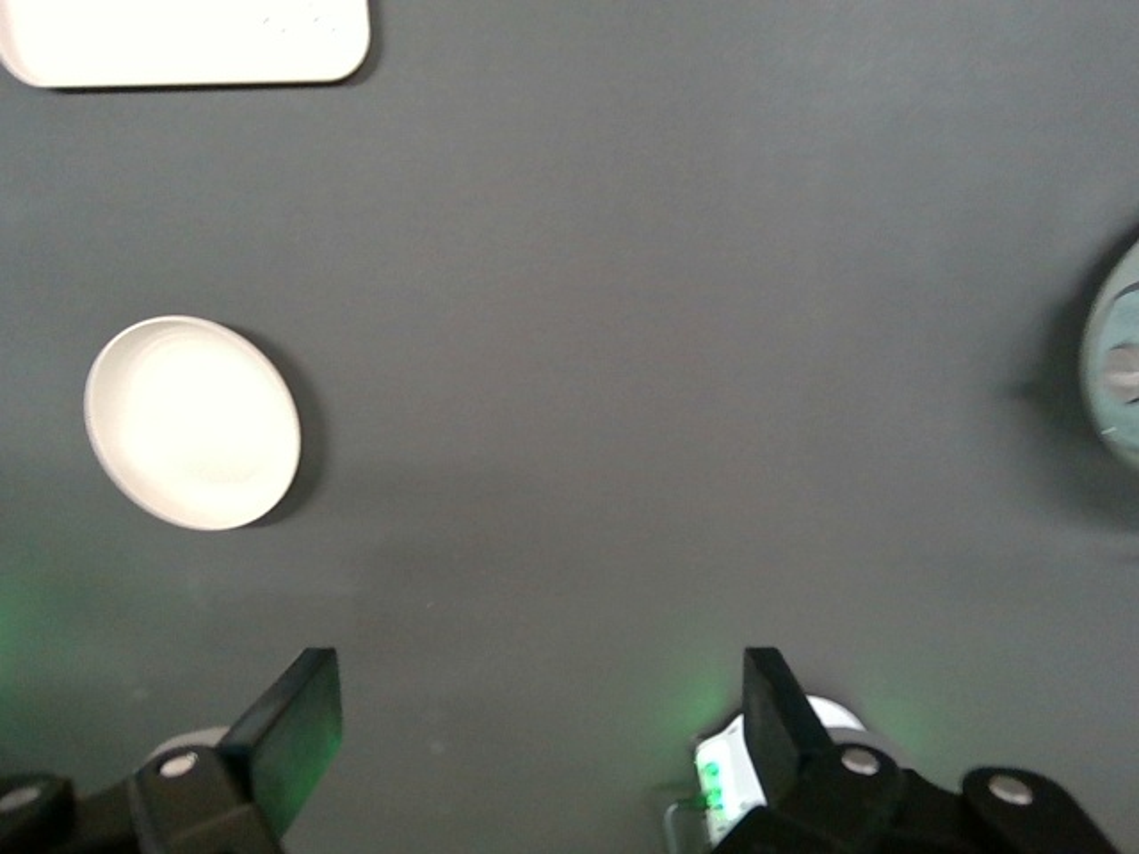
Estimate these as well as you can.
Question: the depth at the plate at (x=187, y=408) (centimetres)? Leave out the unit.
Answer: 63.1

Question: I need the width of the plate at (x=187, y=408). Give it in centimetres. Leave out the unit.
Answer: 19.9

